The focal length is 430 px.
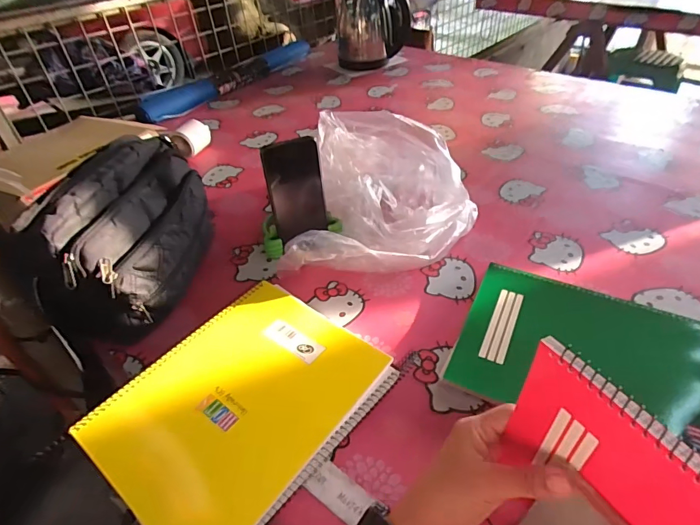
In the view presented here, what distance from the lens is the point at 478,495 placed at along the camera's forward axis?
0.996ft

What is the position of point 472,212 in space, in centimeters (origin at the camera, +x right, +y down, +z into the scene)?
(18.5, -7.6, 63.9)

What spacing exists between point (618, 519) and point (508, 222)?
47.0cm

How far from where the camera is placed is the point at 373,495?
38.7cm

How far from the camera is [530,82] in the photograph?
3.613 feet

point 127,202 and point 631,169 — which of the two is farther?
point 631,169

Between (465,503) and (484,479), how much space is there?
0.86 inches

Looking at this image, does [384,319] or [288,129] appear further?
[288,129]

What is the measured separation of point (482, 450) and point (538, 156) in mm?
659

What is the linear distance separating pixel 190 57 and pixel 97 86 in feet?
0.971

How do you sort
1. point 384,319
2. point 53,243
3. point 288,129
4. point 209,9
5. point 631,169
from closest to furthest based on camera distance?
point 53,243
point 384,319
point 631,169
point 288,129
point 209,9

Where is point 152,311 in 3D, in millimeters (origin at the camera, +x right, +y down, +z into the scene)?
(-231, 57, 500)

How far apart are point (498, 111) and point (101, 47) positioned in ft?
3.861

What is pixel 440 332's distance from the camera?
0.517 metres

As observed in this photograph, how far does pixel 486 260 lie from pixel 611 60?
7.073ft

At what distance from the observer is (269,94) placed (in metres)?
1.122

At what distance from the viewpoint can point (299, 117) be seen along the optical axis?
1.009 metres

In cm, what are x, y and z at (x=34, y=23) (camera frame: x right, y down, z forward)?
(-67.7, -51.3, 91.3)

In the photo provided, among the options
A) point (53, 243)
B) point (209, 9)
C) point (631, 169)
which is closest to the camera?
point (53, 243)

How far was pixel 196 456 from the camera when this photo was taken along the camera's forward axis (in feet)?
1.779

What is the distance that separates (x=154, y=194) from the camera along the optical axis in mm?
532

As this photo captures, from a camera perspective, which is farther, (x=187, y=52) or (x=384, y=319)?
(x=187, y=52)

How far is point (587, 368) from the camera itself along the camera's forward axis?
0.770 feet
